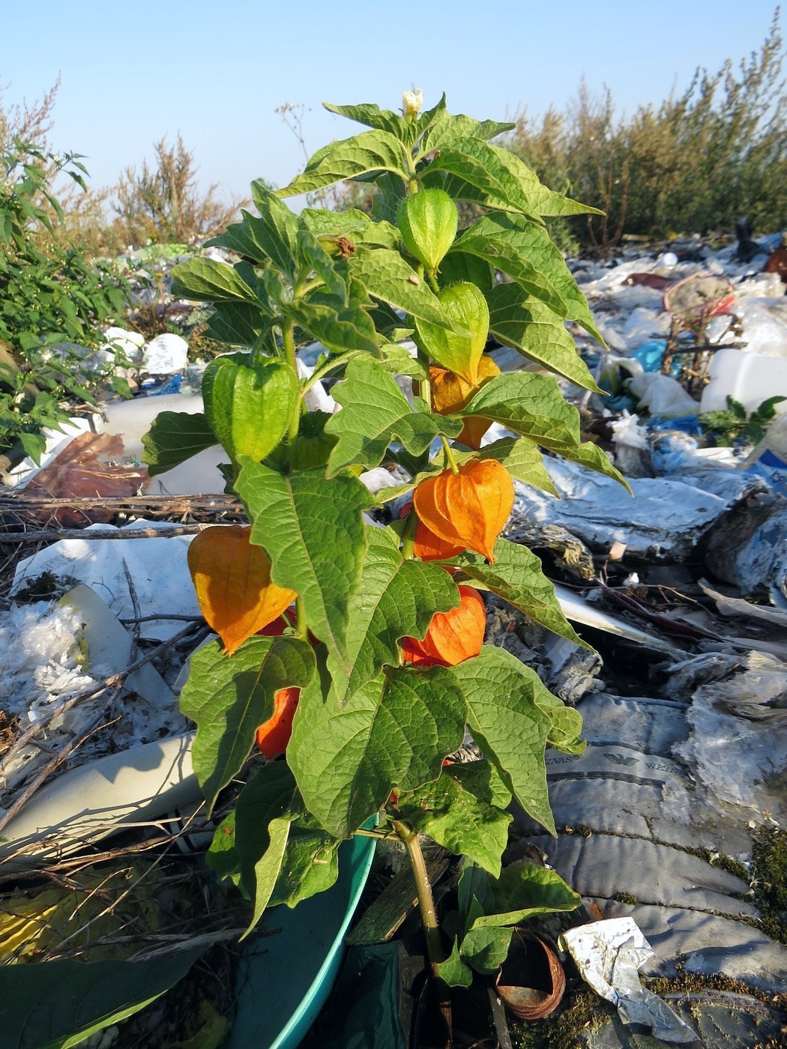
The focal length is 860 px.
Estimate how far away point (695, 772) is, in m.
0.561
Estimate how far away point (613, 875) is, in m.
0.516
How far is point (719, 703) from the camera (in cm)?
60.1
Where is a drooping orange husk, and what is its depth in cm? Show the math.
Pixel: (234, 584)
Opposite edges: (212, 527), (254, 632)
Size in the image = √((254 - 212)² + (632 - 527)²) = 113 px
True size ≈ 4.3 cm
Distance = focal length · true size / size in the image = 860 · 4.3 / 113 = 32.7 cm
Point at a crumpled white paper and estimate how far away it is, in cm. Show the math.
Pixel: (620, 975)
Opposite edges: (582, 925), (678, 1041)
Size in the image = √((678 - 582)² + (1041 - 925)²) = 151 px
True size ≈ 8.1 cm
Distance = focal length · true size / size in the image = 860 · 8.1 / 151 = 46.1 cm
